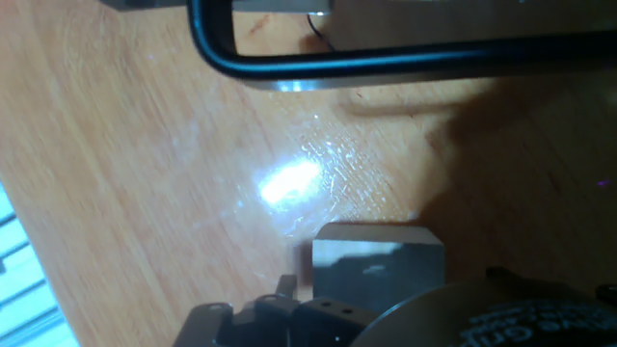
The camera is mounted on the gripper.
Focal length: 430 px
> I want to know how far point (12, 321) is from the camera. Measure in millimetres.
Approximately 280mm.
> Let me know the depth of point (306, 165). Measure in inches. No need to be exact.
It's about 10in away.
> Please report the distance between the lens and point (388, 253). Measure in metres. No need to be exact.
Roughly 0.19m.
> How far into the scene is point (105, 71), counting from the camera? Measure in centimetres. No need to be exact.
Point (105, 71) sits about 27cm away.
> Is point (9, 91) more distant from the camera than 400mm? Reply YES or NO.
NO
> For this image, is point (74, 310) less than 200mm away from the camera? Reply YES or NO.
NO
